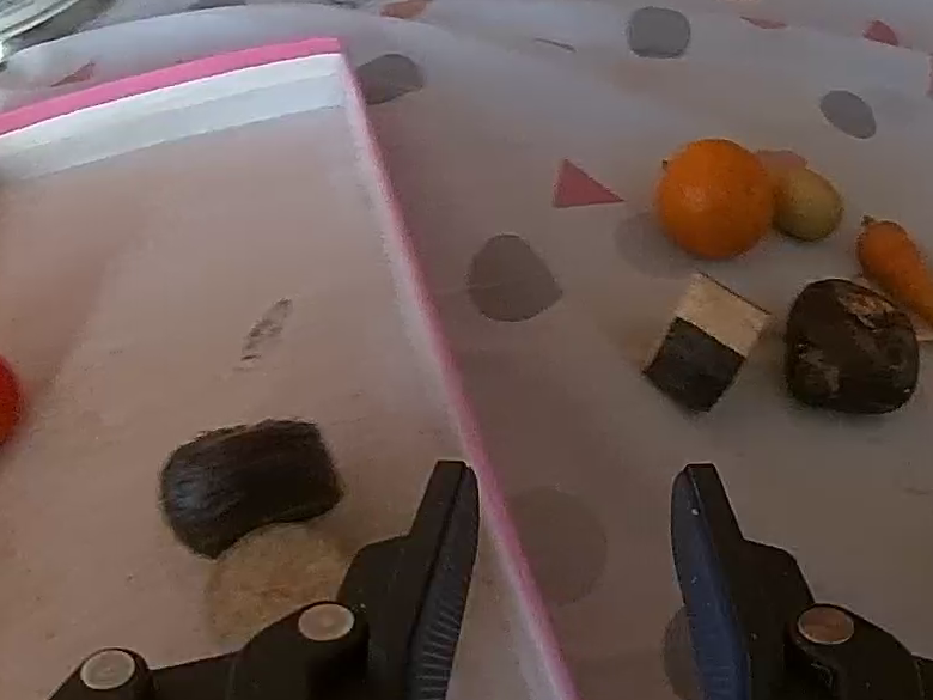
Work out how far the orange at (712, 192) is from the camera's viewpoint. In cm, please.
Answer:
23.4 cm.
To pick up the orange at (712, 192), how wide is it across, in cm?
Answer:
4.0 cm.
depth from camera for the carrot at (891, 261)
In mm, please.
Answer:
251 mm.
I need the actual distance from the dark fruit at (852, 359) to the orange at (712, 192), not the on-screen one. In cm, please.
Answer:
7.0 cm.
